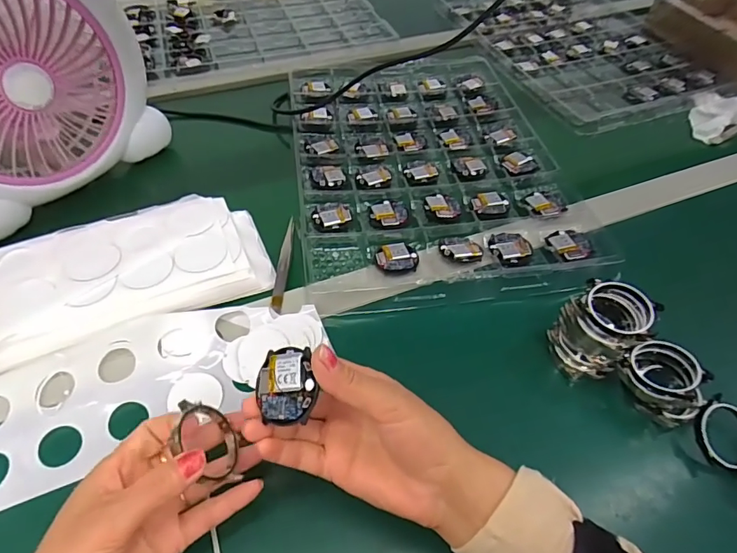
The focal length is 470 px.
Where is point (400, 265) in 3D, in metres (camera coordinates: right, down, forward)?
(0.030, -0.011, 0.442)

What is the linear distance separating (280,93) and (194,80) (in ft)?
0.427

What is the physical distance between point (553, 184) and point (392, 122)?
22.4 centimetres

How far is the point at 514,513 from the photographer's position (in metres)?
0.251

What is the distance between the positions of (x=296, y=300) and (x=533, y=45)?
0.615m

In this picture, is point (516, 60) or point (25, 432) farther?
point (516, 60)

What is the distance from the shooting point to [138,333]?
38.5 centimetres

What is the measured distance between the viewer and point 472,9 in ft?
2.779

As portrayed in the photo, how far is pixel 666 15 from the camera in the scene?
791 mm

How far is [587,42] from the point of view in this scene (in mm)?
772

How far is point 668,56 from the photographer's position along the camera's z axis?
748 millimetres

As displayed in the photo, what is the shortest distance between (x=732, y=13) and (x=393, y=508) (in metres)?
1.041

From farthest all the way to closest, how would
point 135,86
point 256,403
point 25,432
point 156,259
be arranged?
point 135,86
point 156,259
point 25,432
point 256,403

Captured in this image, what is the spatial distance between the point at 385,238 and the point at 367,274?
1.91 inches

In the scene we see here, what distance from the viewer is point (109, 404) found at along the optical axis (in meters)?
0.356

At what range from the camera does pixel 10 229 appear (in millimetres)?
482

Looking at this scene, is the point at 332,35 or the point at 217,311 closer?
the point at 217,311

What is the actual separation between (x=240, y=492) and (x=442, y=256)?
0.273 meters

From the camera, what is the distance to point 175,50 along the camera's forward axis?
727mm

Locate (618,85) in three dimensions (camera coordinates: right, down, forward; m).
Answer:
(0.369, -0.282, 0.693)

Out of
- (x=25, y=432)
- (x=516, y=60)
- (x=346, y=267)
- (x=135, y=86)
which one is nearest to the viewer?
(x=25, y=432)

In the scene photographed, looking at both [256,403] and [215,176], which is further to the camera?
[215,176]

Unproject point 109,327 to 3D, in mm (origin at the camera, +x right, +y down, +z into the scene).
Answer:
(-212, 42, 383)
